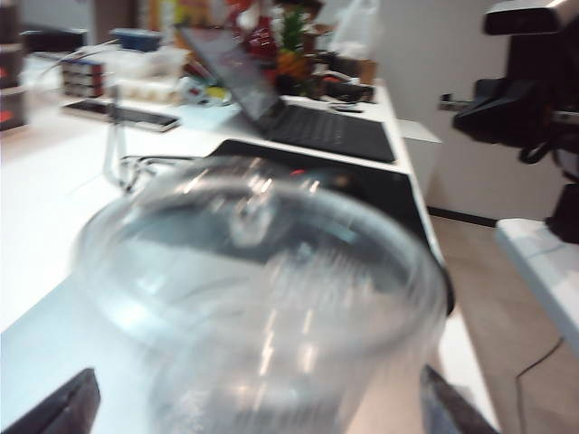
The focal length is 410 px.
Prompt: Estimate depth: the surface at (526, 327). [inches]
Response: 61.0 in

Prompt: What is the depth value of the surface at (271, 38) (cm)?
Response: 94.4 cm

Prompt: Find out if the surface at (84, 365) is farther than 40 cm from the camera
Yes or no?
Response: no

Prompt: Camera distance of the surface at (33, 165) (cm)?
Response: 44.2 cm

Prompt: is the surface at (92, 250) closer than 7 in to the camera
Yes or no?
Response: no

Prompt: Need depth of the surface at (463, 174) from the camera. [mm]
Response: 2267 mm

